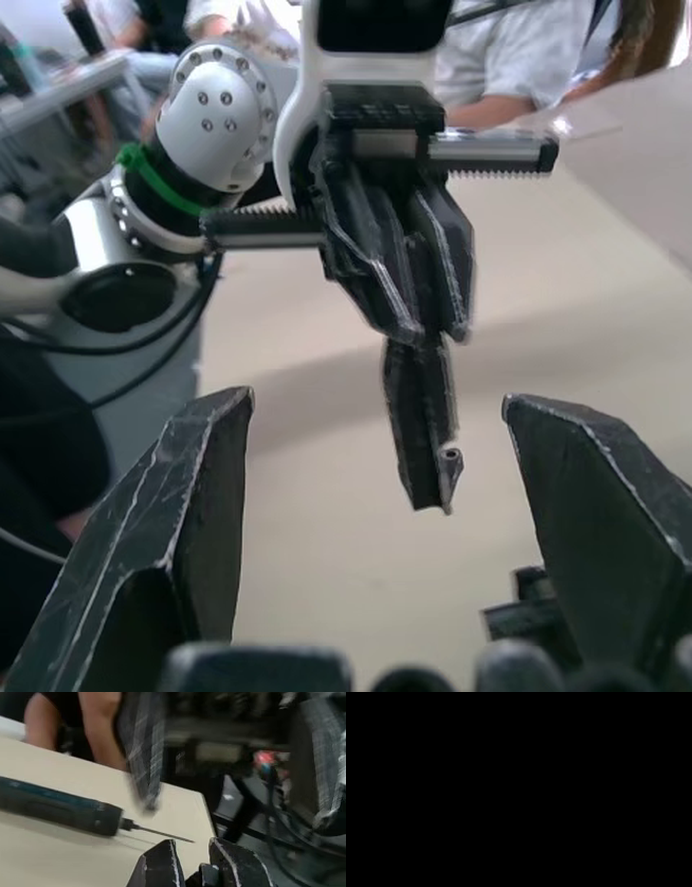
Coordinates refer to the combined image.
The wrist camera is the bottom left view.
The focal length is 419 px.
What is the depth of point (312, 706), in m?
0.152
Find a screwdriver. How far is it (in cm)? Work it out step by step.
Location: (49, 805)
Opposite edges: (82, 830), (90, 799)
Size in pixels = √((90 − 82)² + (830 − 799)²) = 32 px
True size ≈ 3.7 cm
Depth = focal length × true size ÷ size in pixels = 419 × 3.7 ÷ 32 = 48.4 cm
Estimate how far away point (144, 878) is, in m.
0.075
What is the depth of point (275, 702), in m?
0.162
